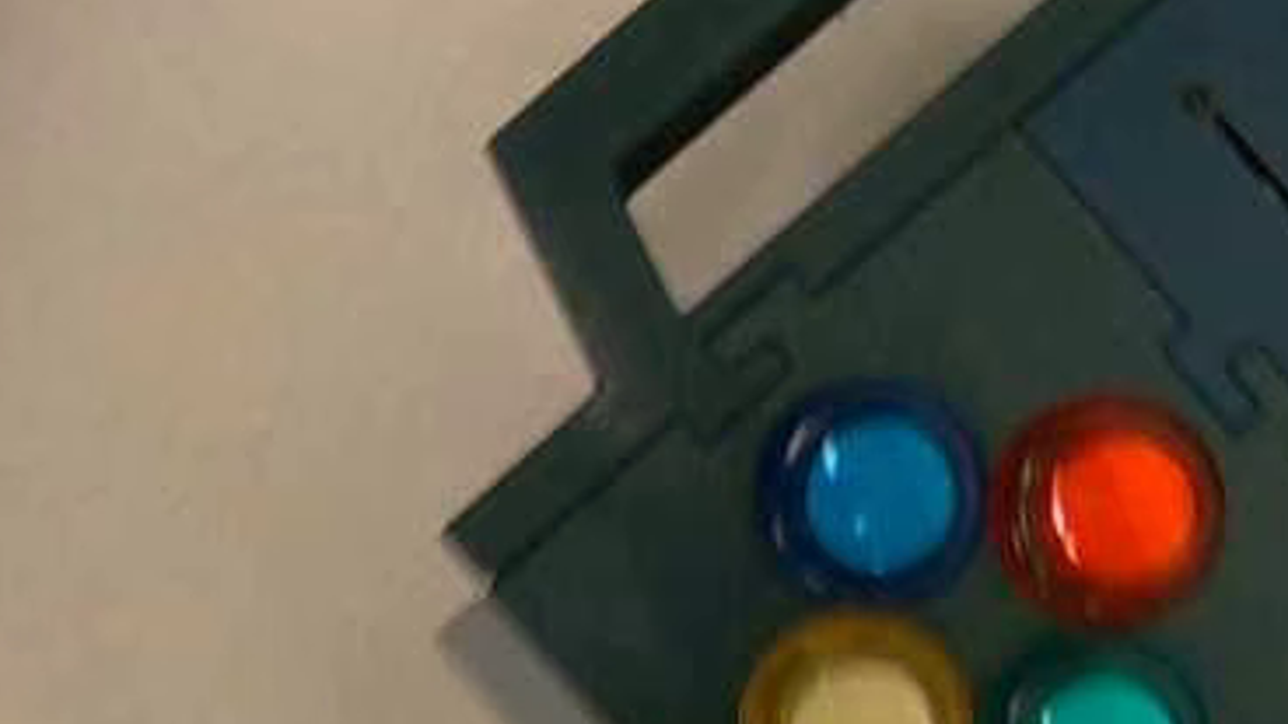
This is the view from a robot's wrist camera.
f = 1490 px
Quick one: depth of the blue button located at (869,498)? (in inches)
8.0 in.
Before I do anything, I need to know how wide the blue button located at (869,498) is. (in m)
0.030 m.
